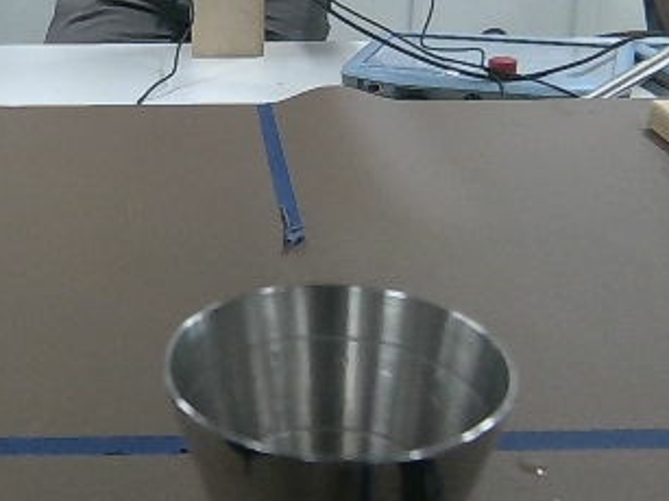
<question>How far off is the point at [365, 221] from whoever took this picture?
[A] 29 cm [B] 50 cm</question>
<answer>B</answer>
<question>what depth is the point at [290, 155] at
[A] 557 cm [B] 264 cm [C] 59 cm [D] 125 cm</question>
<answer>C</answer>
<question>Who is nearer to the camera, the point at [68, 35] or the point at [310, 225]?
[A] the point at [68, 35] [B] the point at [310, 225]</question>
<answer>B</answer>
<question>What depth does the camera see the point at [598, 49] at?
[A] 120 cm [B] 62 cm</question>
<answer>A</answer>
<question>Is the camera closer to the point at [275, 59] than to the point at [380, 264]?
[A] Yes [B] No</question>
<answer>B</answer>
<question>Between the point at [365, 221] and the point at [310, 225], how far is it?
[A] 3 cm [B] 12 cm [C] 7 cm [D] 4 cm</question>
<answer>A</answer>
